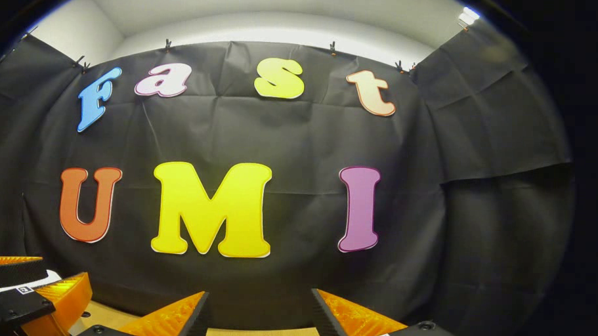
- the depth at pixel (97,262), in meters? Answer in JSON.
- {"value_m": 0.372}
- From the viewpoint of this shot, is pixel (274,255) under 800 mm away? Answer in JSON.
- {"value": true}
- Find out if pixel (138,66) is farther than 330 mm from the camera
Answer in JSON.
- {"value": true}
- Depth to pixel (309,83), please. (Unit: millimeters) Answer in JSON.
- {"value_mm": 839}
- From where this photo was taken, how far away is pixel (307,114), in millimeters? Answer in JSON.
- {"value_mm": 762}
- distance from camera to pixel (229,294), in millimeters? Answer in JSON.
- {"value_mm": 486}
